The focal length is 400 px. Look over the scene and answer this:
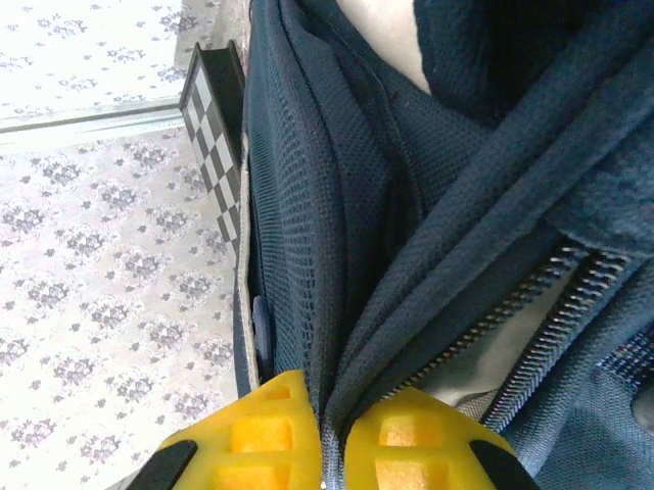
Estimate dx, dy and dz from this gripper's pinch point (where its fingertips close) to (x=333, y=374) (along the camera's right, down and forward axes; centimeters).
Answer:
(0.0, -1.0, -1.4)

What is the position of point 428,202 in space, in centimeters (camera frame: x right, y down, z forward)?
(2.2, -0.9, 8.7)

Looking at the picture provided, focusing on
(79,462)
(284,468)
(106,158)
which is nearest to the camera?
(284,468)

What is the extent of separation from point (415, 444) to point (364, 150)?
0.059 m

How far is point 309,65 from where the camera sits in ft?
0.329

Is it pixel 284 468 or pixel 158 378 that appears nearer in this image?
pixel 284 468

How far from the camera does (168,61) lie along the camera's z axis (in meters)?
0.575

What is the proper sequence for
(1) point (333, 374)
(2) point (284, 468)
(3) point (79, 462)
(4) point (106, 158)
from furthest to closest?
1. (4) point (106, 158)
2. (3) point (79, 462)
3. (1) point (333, 374)
4. (2) point (284, 468)

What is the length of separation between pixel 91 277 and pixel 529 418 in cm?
63.7

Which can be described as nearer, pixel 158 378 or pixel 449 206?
pixel 449 206

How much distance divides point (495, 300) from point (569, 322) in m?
0.023

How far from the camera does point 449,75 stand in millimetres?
80

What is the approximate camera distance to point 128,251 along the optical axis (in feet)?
2.039

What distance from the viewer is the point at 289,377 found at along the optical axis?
86mm

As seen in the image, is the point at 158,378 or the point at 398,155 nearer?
the point at 398,155

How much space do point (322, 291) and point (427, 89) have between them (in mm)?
49

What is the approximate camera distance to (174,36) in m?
0.528

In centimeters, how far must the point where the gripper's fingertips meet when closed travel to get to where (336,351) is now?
2.0

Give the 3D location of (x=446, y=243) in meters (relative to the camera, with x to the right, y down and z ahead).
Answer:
(0.019, 0.000, 0.064)

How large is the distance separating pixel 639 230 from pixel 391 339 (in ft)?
0.135

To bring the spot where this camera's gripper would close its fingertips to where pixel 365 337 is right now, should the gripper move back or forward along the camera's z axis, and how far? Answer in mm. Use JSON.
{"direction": "back", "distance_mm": 21}

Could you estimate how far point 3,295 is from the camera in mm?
543

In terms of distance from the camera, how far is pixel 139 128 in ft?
2.151

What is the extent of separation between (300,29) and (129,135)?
0.646m

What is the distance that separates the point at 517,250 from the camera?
63mm

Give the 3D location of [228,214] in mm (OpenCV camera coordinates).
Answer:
(-137, -42, 547)

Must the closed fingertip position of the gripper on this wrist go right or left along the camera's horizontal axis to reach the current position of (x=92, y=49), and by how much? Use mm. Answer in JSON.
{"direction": "left", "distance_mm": 298}
